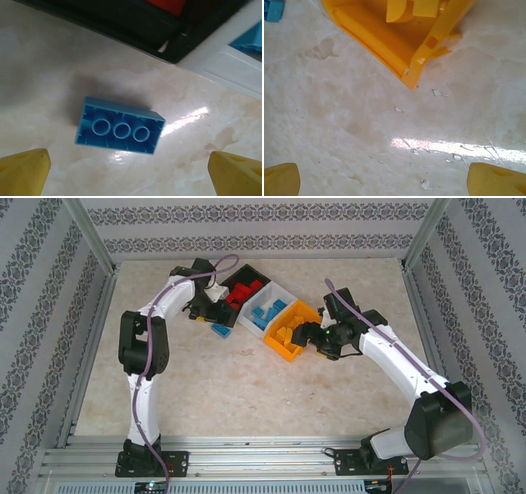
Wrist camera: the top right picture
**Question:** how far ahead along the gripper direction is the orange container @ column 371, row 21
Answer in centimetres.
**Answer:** About 15.4 centimetres

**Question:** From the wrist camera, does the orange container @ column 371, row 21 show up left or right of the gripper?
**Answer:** Left

